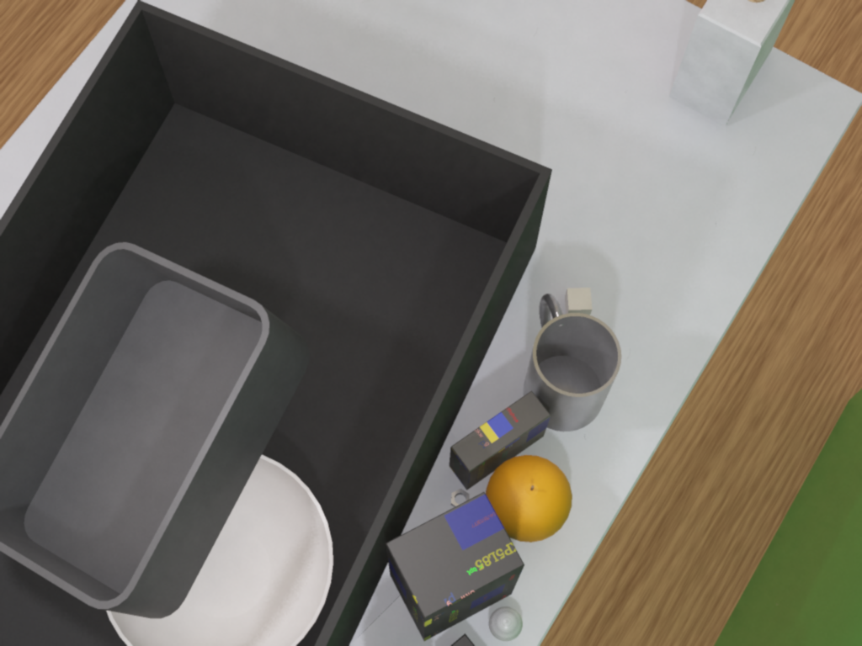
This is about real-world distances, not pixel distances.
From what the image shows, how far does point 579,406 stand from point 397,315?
21.1 cm

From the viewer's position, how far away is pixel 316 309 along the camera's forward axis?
124.6cm

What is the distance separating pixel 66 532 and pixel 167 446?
4.50 inches

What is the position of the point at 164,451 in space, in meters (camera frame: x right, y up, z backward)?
(-0.226, -0.109, -1.112)

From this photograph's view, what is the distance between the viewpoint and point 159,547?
100.3 cm

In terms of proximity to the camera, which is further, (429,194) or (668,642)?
(668,642)

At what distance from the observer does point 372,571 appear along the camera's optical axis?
1.072 m

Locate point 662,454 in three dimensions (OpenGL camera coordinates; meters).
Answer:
(0.342, -0.195, -1.942)

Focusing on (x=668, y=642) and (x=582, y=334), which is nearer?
(x=582, y=334)

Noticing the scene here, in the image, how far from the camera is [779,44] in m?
2.183

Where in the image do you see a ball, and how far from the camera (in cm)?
(505, 623), 112.1 cm

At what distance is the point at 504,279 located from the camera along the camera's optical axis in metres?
1.114

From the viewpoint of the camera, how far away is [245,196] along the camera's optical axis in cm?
128.6

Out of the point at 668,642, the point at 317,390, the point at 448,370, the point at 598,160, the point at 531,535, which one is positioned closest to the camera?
the point at 448,370

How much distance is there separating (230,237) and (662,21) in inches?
19.68

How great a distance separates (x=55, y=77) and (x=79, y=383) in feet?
3.807

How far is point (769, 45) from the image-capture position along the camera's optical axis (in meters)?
1.274

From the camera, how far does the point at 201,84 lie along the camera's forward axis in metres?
1.251

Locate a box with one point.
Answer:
(454, 565)
